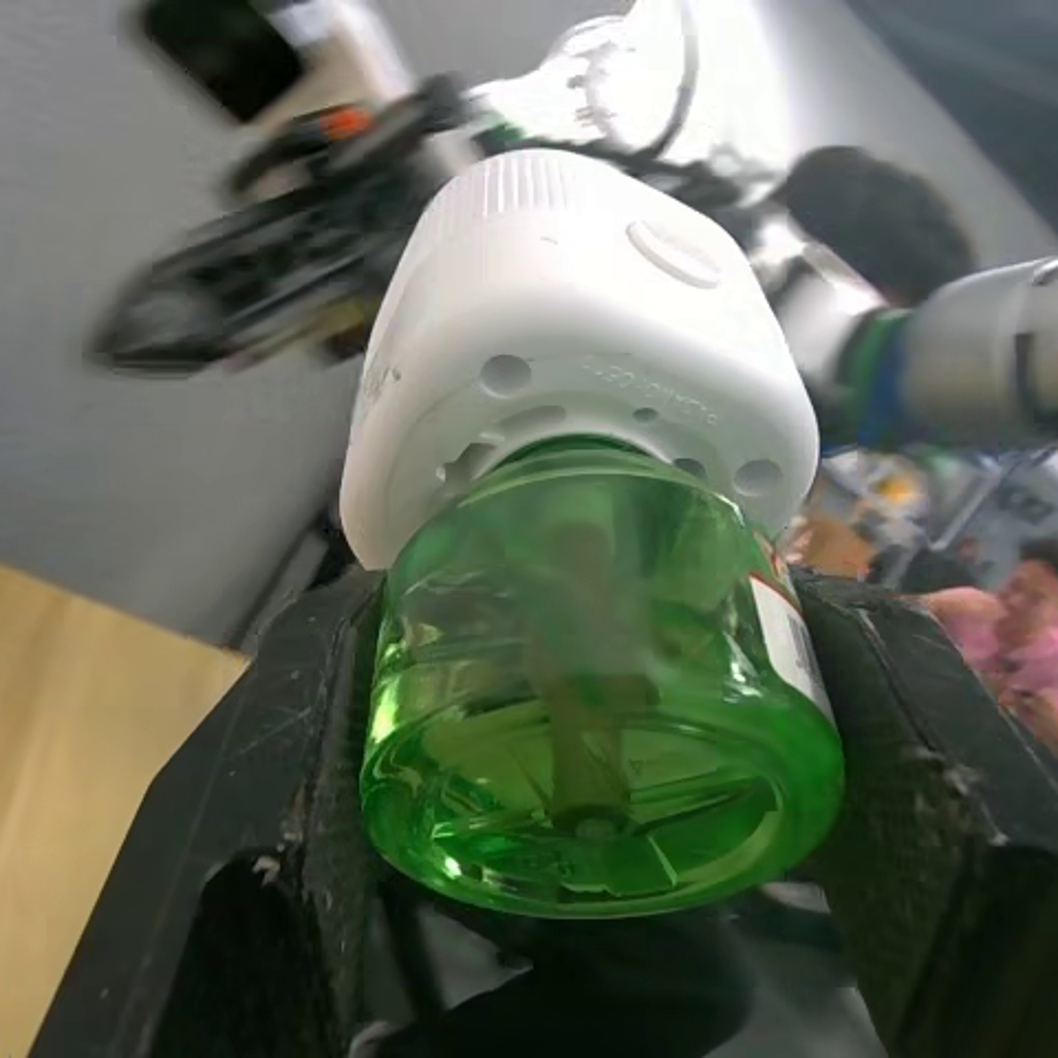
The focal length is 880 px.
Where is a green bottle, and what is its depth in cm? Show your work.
Location: (605, 739)
Edge pixels: (375, 677), (818, 677)
Size in pixels = 818 - 375 = 443 px
Physical size: about 3.8 cm
Distance = focal length * physical size / size in pixels = 880 * 3.8 / 443 = 7.5 cm
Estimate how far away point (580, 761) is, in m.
0.072
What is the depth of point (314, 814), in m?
0.062
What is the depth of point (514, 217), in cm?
10.1
